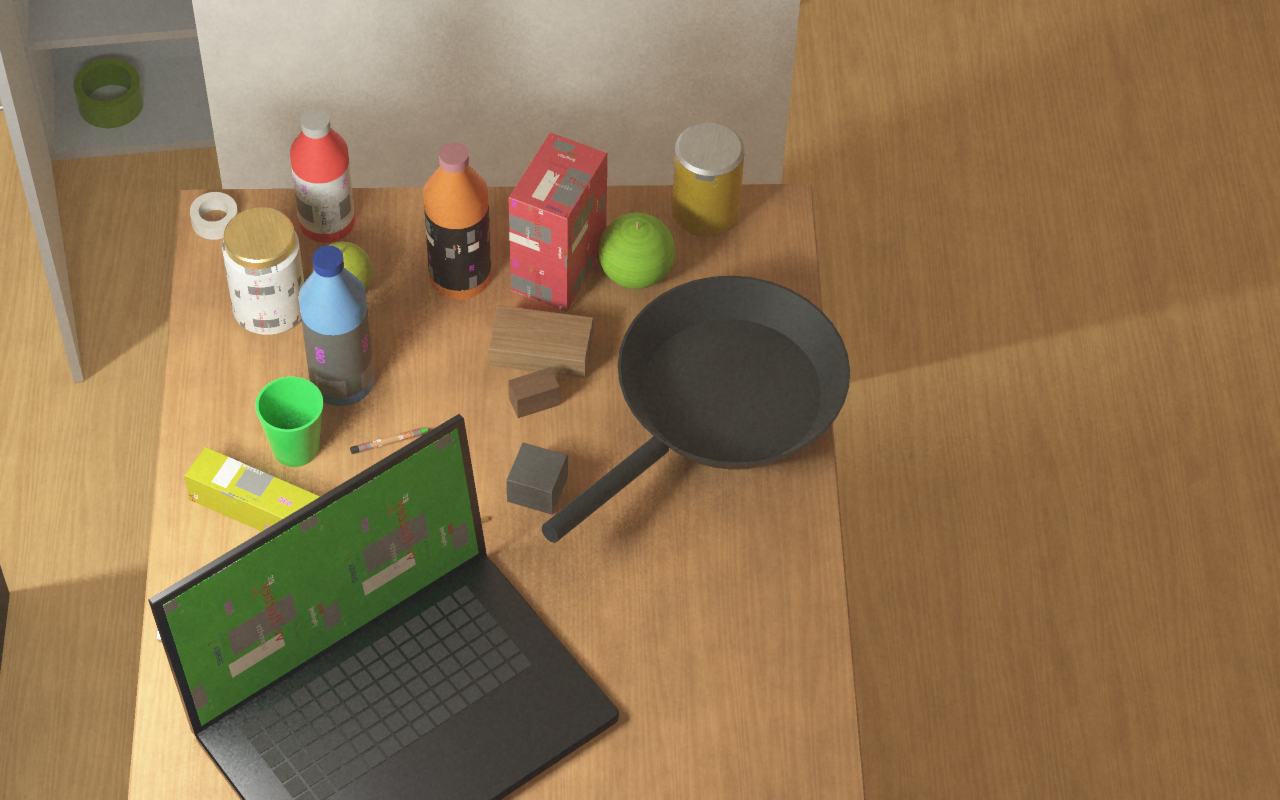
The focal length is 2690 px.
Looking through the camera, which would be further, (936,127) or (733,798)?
(936,127)

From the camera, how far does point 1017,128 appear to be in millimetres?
4177

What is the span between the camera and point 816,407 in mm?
2797

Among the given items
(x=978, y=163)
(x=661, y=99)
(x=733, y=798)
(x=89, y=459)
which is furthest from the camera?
(x=978, y=163)

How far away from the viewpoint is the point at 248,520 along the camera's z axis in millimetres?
2693

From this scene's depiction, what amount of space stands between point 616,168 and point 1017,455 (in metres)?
0.787

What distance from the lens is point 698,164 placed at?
284.4 centimetres

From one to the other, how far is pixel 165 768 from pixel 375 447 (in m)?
0.407

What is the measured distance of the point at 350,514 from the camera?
250.0 cm

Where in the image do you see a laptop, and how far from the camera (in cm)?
(375, 648), 261.2 cm

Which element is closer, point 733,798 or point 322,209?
point 733,798

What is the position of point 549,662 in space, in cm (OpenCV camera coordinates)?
(-8.8, 25.4, 260.8)

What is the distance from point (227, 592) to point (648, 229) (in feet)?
2.131

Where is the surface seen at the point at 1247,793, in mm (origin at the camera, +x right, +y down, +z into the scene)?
(796, 516, 3528)

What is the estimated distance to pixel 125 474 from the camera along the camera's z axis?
3773mm

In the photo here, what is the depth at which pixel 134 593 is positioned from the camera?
3663mm

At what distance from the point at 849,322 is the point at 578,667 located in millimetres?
1447

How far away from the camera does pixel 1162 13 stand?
4324mm
